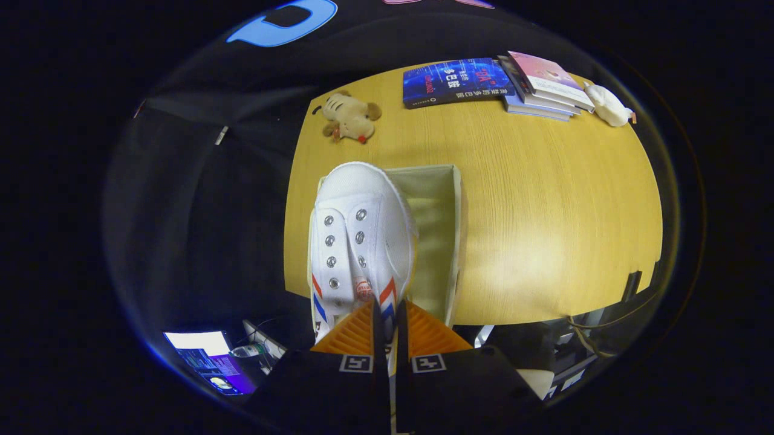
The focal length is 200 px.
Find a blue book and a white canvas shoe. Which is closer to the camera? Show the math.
Blue book: pixel (458, 86), depth ≈ 31.7 cm
White canvas shoe: pixel (364, 237), depth ≈ 13.3 cm
Depths: 13.3 < 31.7
Closer to the camera: white canvas shoe
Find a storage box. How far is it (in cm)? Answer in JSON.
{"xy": [433, 289], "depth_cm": 35.6}
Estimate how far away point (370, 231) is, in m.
0.132
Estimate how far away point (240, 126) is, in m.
0.636
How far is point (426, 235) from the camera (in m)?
0.372
